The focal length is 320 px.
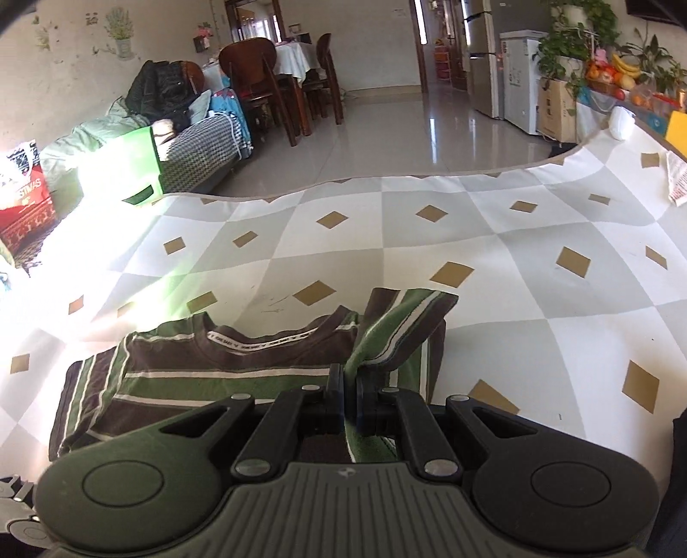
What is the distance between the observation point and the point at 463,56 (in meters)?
2.441

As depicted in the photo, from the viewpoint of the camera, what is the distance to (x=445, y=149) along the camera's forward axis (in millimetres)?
1728

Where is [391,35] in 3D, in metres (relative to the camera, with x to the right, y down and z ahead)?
(0.615, -3.537, 3.196)

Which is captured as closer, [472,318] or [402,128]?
[472,318]

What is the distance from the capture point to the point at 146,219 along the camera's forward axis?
0.664 m

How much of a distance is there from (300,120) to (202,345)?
90.51 inches

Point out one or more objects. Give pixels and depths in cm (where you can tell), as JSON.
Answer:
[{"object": "red bag", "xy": [26, 210]}, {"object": "dark garment", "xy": [679, 472]}, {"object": "green box", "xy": [125, 168], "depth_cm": 68.7}, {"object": "collar", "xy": [271, 339], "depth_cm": 31.7}, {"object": "shirt", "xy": [206, 378], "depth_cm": 28.4}]

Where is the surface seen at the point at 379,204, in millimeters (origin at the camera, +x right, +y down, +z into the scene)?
(61, -168, 556)

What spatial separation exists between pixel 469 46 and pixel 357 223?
9.561 feet

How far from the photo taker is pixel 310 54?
6.288 ft

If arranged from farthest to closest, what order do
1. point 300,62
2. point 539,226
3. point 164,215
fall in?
point 300,62
point 164,215
point 539,226

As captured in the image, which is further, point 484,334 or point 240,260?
point 240,260

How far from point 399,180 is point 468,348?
0.469 meters

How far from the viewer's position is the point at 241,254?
53.3 cm

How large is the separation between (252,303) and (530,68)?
2.106 meters

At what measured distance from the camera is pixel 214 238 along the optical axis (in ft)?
2.029

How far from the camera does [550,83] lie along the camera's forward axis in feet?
3.964

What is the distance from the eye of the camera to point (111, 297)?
496 millimetres
